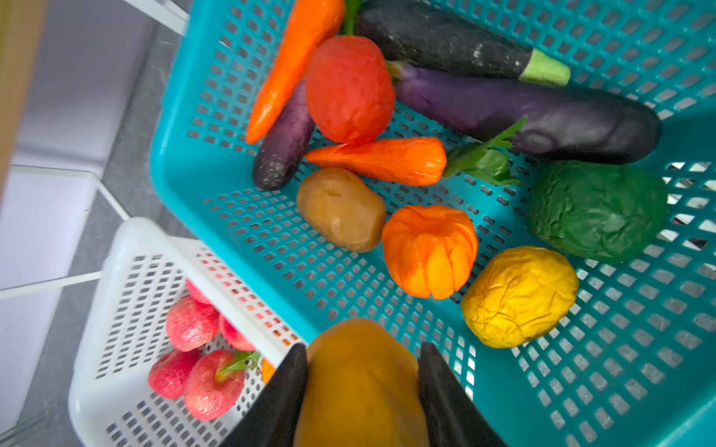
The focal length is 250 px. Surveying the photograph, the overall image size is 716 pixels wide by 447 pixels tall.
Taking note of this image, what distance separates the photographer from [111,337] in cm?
26.8

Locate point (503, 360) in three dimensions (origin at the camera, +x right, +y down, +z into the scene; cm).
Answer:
(11.3, 10.8, 20.0)

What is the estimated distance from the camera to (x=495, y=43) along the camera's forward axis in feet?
0.589

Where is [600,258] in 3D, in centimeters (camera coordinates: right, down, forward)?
(14.2, 2.4, 14.9)

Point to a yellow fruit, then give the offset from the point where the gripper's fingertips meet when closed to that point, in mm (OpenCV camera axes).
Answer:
(360, 390), offset (1, 1, -16)

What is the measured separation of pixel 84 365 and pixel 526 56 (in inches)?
19.17

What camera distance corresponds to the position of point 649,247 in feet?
0.501

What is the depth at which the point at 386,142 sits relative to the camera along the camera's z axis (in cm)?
21.2

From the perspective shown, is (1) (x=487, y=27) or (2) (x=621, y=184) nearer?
(2) (x=621, y=184)

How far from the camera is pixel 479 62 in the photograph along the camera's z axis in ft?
0.614

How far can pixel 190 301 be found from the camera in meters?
0.280

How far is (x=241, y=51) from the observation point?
0.209m

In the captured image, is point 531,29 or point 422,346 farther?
point 531,29

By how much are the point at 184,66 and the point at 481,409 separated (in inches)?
12.18

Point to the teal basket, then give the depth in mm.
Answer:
[581, 386], 146 mm

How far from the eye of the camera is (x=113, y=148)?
391 mm

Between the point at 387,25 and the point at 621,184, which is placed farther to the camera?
the point at 387,25

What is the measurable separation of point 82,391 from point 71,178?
12.39 inches

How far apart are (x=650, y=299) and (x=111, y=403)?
1.654ft
